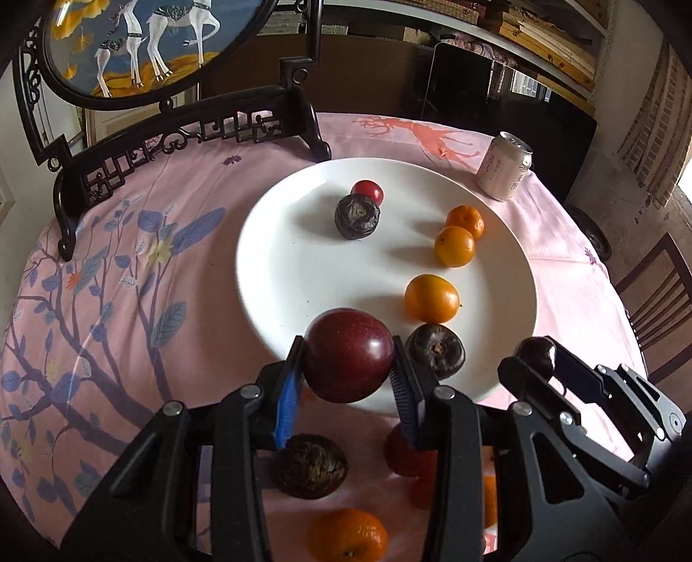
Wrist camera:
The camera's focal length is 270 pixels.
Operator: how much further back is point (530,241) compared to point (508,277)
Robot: 2.1 inches
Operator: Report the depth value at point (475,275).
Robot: 9.1 inches
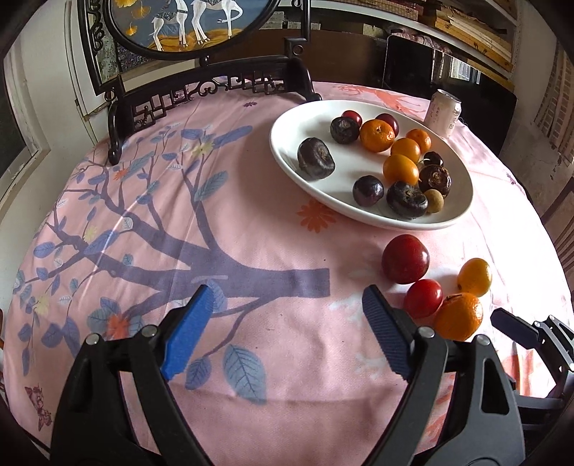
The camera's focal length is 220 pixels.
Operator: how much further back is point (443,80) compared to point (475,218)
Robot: 53.2 inches
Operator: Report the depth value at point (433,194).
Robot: 7.2 inches
